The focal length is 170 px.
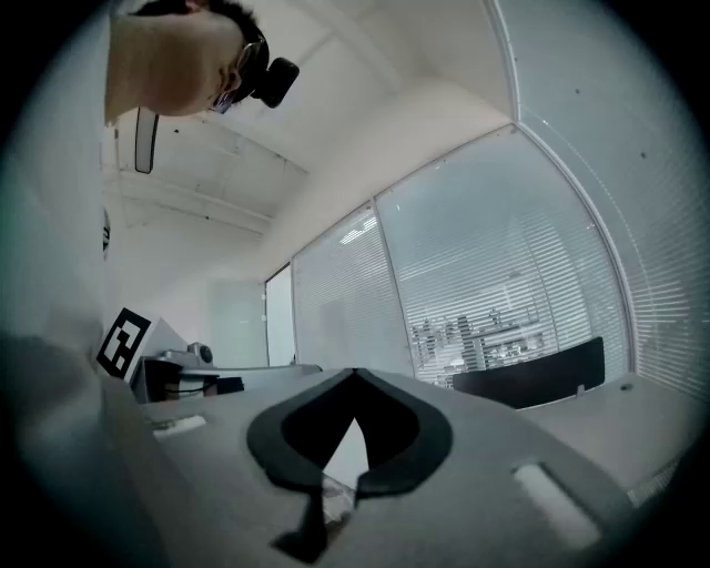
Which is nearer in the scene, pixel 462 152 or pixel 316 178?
pixel 462 152

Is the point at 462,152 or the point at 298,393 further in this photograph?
the point at 462,152

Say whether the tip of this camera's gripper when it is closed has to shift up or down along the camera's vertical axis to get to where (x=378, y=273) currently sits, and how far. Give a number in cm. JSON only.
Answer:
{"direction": "up", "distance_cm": 11.8}

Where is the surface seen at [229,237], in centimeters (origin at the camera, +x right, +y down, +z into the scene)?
(-198.6, -70.1, 219.5)

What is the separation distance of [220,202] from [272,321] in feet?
6.435

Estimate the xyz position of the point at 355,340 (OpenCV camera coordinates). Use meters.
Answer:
(-0.009, 0.413, 1.173)

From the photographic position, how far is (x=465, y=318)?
29.90 inches

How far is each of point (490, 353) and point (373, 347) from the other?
69.3 centimetres

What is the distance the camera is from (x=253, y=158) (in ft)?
5.424

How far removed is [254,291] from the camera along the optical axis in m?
2.241

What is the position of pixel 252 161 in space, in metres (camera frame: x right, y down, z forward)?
(-1.352, -1.577, 1.682)

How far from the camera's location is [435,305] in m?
0.869

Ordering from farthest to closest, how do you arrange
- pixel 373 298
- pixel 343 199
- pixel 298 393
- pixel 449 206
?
pixel 343 199
pixel 373 298
pixel 449 206
pixel 298 393

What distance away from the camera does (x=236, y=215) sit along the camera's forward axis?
2.260m

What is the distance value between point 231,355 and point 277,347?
64.6 centimetres

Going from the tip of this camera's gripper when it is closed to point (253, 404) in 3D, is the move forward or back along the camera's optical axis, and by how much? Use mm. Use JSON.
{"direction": "back", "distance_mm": 53}

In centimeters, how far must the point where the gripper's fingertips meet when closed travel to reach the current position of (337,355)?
126.8

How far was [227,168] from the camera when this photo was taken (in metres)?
1.632

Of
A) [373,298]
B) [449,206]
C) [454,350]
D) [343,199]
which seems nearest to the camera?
[454,350]

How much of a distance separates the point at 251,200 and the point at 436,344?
2885 mm

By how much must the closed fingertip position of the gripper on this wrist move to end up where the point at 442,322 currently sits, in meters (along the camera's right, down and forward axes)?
(0.466, 0.159, 0.727)

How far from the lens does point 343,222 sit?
1.424 metres

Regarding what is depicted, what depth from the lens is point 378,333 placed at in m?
1.069

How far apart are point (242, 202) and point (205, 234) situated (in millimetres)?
735

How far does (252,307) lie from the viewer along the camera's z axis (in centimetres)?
214.1

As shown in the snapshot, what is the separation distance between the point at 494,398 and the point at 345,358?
0.976 meters

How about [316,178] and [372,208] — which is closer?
[372,208]
